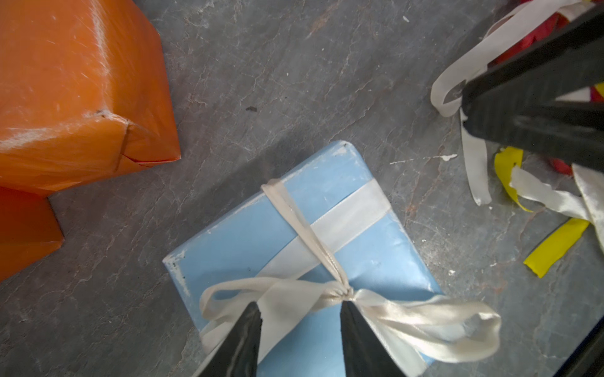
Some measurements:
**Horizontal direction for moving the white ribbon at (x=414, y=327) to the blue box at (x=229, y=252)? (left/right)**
left

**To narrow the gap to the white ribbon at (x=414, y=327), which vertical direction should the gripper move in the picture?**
down

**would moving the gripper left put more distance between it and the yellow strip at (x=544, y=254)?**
Yes.

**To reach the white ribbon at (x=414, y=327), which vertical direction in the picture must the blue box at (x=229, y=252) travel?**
down

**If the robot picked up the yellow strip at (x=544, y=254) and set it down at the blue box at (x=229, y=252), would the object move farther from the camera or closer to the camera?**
closer

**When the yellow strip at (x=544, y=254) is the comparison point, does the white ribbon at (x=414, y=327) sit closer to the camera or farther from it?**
closer

